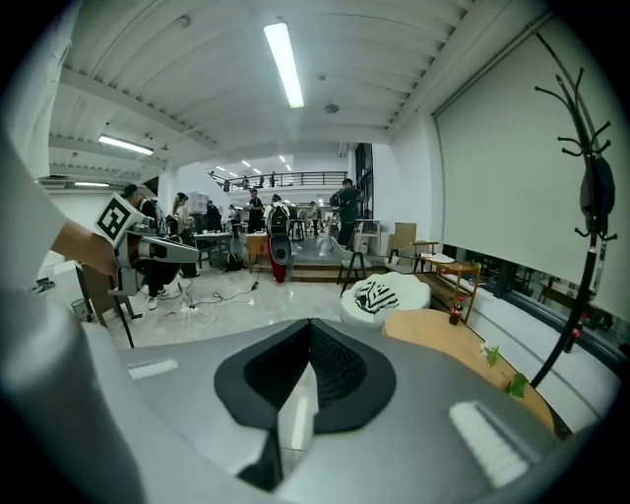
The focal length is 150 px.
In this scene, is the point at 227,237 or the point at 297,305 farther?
the point at 227,237

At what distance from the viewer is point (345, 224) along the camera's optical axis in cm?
304.7

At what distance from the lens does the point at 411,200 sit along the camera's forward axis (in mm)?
2013

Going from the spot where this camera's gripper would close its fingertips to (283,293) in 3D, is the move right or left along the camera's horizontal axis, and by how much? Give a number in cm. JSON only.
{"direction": "left", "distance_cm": 36.4}

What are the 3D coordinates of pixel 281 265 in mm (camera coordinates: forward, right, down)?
(2283, -458, 335)

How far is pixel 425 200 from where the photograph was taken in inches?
65.87

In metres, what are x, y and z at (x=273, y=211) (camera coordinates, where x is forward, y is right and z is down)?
(2.195, -0.563, -0.492)

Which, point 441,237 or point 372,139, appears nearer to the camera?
point 441,237

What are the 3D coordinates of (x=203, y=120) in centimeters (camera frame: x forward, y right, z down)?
(182.4, -187.5, -215.7)

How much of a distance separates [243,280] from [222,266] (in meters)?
0.87

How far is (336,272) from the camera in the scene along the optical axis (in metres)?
2.61

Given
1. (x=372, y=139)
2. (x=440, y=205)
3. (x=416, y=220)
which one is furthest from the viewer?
(x=372, y=139)

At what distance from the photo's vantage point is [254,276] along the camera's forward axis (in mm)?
2643

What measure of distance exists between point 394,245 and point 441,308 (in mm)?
1505

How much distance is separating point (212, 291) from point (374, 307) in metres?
2.16

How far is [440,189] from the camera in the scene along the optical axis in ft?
4.93

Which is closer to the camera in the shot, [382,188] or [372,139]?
[372,139]

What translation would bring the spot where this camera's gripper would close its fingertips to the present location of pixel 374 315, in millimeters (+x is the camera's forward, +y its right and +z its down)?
(1017, 541, 547)

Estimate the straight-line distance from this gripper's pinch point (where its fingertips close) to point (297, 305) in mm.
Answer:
1762

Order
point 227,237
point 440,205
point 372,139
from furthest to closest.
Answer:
point 227,237
point 372,139
point 440,205

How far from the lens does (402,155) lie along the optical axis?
2.14 meters

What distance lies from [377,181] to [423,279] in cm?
293.2

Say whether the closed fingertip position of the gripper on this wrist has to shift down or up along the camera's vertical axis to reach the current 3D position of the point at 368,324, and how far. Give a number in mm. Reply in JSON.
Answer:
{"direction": "down", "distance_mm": 593}

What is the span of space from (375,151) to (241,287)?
4301 mm

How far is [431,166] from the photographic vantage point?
4.881 ft

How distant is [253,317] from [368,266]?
1508mm

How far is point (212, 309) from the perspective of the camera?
1.50m
